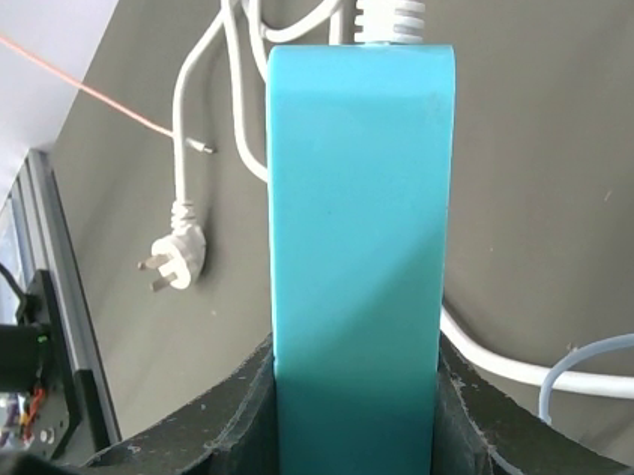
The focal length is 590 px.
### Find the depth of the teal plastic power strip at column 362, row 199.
3.9 inches

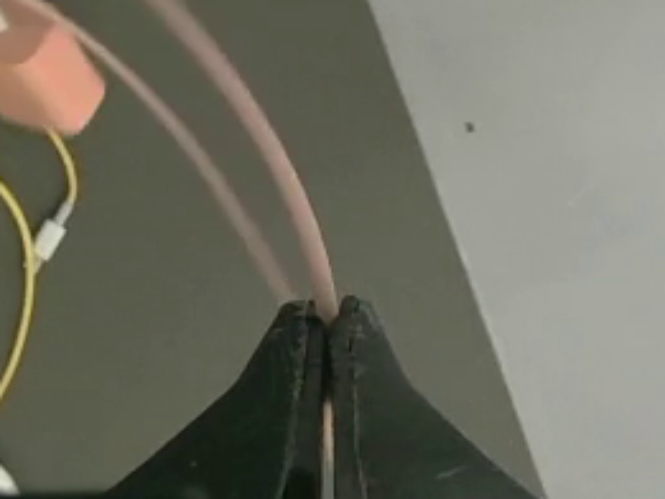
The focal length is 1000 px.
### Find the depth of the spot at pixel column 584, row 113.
18.6 inches

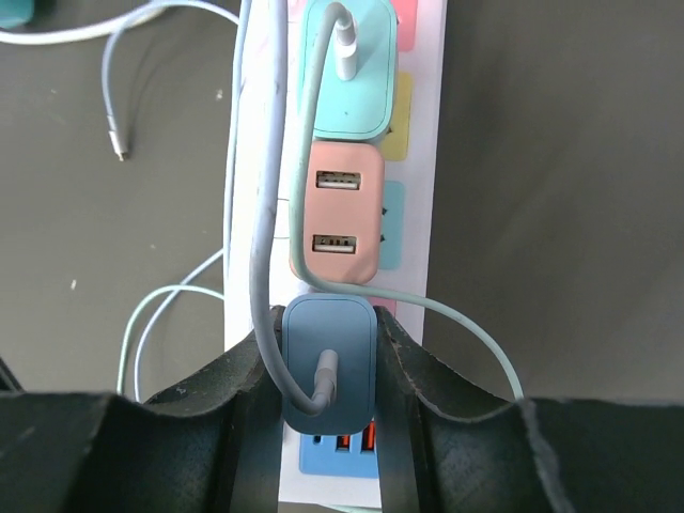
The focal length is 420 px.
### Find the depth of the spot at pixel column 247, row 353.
3.9 inches

